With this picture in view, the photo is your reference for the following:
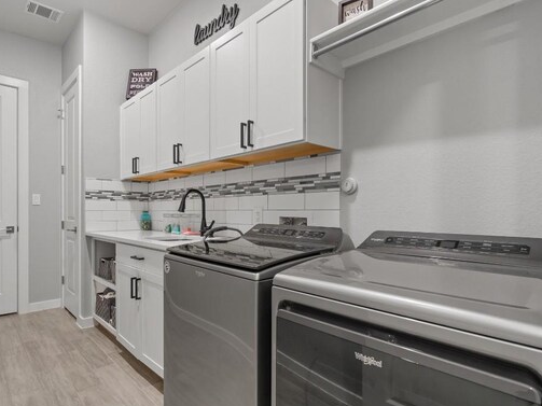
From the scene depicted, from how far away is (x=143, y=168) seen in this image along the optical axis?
271cm

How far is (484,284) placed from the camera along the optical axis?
818 mm

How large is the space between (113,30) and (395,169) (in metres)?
3.03

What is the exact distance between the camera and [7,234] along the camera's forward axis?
306 centimetres

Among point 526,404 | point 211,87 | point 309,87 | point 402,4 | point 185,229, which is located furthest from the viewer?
point 185,229

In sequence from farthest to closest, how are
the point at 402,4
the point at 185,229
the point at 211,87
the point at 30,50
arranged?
the point at 30,50 > the point at 185,229 > the point at 211,87 > the point at 402,4

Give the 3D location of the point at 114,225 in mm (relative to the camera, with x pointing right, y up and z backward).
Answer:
(-1531, -223, -3034)

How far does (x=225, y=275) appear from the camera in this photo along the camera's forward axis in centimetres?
119

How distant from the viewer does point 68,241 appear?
3.19 metres

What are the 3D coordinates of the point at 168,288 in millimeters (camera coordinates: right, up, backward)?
(-486, -403, -1482)

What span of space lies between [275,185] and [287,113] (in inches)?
21.5

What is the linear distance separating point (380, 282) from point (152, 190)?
112 inches

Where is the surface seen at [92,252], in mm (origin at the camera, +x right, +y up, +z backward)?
(-1665, -462, -2859)

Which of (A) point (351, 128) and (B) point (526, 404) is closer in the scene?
(B) point (526, 404)

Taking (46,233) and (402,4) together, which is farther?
(46,233)

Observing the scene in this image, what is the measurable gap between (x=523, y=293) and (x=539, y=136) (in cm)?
66

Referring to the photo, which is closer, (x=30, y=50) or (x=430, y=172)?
(x=430, y=172)

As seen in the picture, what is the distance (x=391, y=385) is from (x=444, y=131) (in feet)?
3.28

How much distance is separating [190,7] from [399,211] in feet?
8.01

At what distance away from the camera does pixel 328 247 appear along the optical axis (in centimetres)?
143

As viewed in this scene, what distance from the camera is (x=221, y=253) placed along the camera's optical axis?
1.35 metres

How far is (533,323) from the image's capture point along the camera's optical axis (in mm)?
611

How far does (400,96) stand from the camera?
4.83 ft
